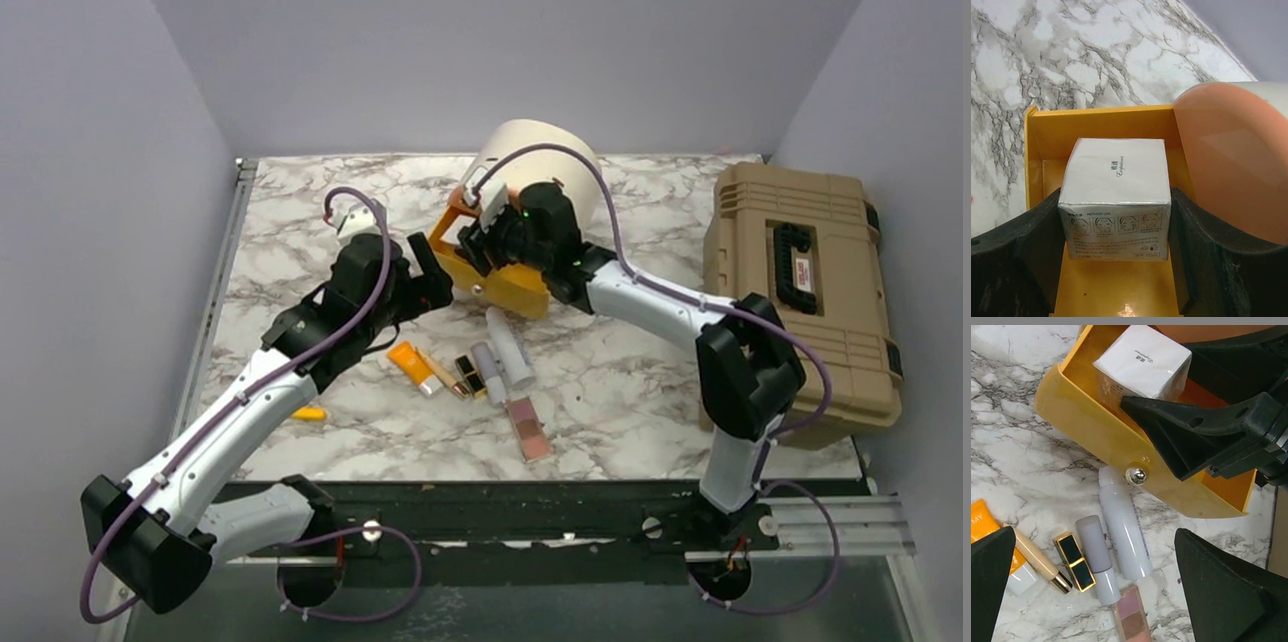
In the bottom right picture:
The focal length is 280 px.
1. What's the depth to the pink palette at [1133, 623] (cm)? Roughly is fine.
40 centimetres, roughly.
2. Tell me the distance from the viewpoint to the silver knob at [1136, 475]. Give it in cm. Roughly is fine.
Roughly 26 centimetres.
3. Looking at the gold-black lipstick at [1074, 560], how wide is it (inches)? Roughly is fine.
Maybe 1 inch.
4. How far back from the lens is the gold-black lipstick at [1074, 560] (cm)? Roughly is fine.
It's roughly 35 centimetres from the lens.
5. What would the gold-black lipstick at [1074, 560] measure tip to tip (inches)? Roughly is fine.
I'd guess 3 inches.
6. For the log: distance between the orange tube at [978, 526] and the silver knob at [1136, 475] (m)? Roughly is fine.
About 0.19 metres apart.
